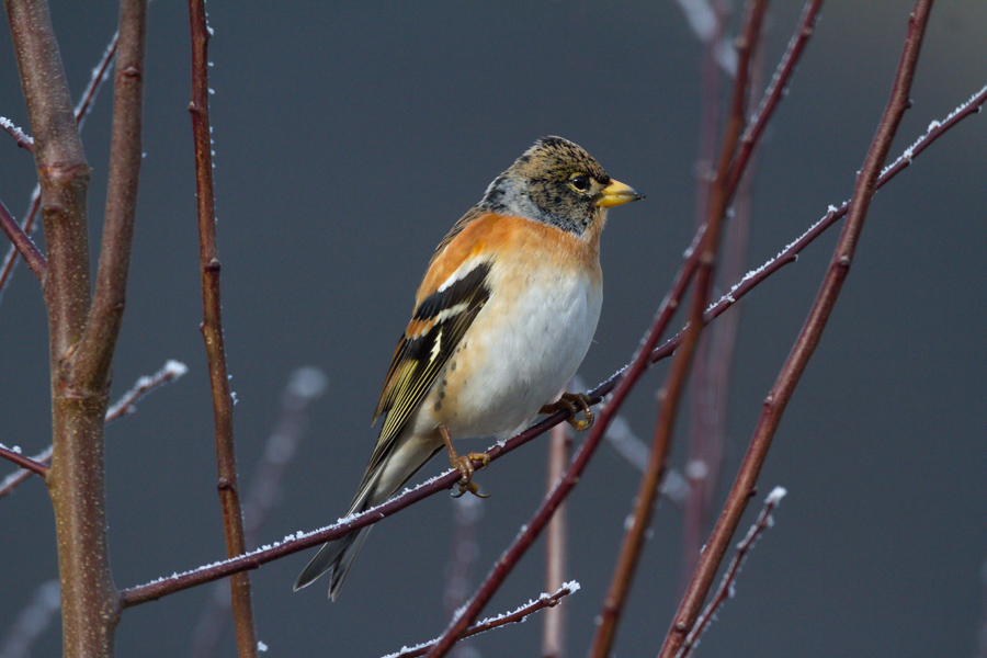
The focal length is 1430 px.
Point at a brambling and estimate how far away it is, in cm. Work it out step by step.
Location: (492, 328)
Edges: (331, 594), (591, 157)
Apparent size = √((591 − 331)² + (594 − 157)²) = 508 px
Physical size ≈ 15.8 cm
Depth = focal length × physical size ÷ apparent size = 1430 × 15.8 ÷ 508 = 44.5 cm
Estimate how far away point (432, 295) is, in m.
0.455
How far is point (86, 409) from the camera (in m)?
0.296
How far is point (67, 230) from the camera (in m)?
0.296
